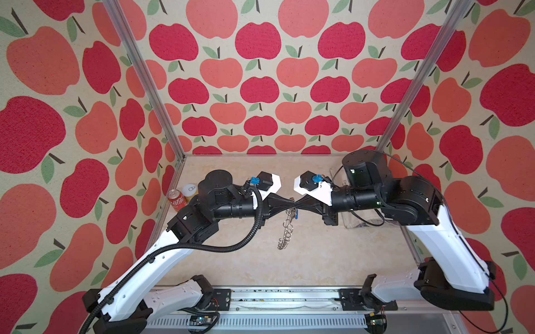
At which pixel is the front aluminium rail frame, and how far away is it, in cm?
(251, 310), 73.5 cm
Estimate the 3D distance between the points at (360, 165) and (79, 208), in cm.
76.7
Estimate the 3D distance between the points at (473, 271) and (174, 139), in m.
1.271
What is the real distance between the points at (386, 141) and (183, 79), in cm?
110.4
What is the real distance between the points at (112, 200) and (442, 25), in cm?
137.8
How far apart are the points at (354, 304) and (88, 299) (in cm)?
77.5
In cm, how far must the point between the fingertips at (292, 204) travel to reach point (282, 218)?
4.6
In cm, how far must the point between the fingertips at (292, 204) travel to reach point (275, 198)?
5.5
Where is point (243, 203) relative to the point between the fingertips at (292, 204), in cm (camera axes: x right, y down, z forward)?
-12.0, -0.8, -4.7
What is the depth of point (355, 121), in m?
1.109
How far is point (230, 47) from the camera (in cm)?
85.0
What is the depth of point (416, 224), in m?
0.363
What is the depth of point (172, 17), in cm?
76.6
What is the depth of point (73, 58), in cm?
58.5
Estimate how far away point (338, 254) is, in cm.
86.5
